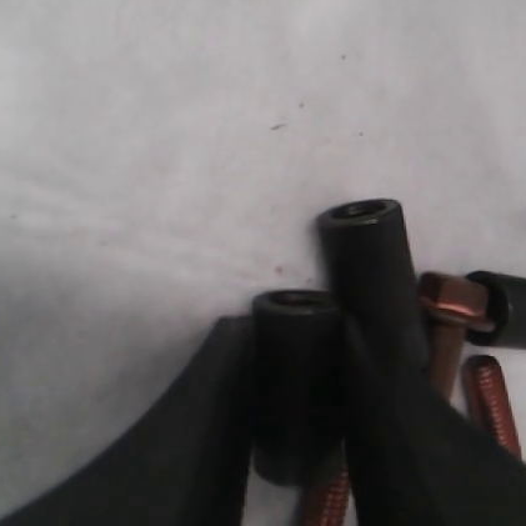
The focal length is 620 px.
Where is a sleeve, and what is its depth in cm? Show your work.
Pixel: (294, 396)
Endpoints: (296, 290), (296, 485)
Size in the image = 485 - 290 = 195 px
True size ~ 3.4 cm
Depth = focal length * true size / size in the image = 620 * 3.4 / 195 = 10.8 cm
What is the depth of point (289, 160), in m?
0.125
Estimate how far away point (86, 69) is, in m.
0.105
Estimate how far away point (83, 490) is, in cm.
6.5
